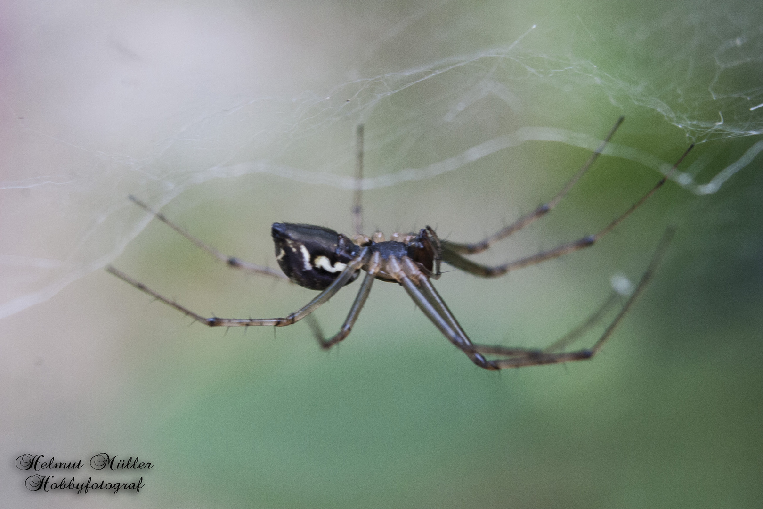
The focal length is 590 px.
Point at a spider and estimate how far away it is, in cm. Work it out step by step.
Pixel: (413, 272)
Edges: (110, 268), (651, 277)
Span in pixels = √((651 − 110)² + (277 − 268)²) = 541 px
Actual span ≈ 1.8 cm
Distance from the camera = focal length × actual span / span in pixels = 590 × 1.8 / 541 = 2.0 cm
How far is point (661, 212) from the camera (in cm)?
2.7
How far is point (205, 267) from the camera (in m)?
0.03
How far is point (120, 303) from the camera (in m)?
0.03
